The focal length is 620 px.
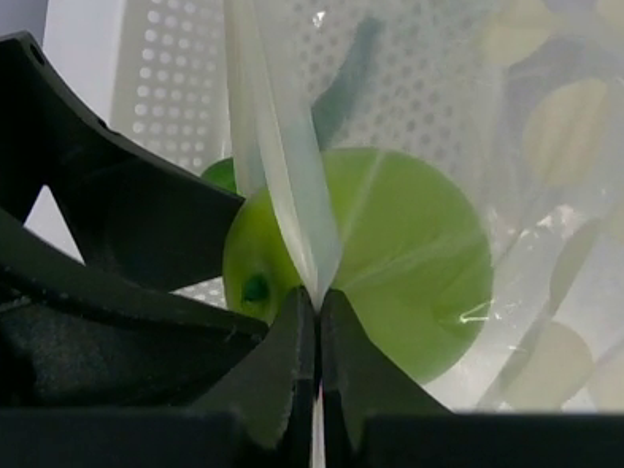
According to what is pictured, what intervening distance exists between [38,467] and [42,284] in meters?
0.09

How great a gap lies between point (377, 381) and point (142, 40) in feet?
1.13

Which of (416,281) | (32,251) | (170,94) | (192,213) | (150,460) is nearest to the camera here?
(150,460)

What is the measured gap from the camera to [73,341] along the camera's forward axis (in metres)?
0.13

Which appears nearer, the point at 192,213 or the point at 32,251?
the point at 32,251

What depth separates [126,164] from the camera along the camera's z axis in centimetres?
21.2

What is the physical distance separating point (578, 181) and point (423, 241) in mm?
166

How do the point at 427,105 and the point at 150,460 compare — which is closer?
the point at 150,460

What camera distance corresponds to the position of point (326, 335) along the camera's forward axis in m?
0.11

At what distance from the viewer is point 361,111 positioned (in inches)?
13.50

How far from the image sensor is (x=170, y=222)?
222mm

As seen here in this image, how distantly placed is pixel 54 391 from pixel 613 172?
0.27 meters

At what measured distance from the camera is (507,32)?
0.32 m

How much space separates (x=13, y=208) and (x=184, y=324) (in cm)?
8.4

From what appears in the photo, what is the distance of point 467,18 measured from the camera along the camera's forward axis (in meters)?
0.32

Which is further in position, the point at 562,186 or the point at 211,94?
the point at 211,94

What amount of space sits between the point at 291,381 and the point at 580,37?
0.28 metres

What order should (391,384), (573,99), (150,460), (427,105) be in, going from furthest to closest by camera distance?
(427,105), (573,99), (391,384), (150,460)

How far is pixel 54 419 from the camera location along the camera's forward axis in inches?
1.39

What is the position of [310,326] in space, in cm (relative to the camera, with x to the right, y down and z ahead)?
(0.0, 1.7, 11.9)

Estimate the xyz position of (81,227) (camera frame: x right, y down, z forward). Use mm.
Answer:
(-80, -2, 218)

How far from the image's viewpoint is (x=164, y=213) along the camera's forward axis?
0.723 ft

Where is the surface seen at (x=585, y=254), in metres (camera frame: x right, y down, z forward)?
(0.135, 0.010, 0.304)
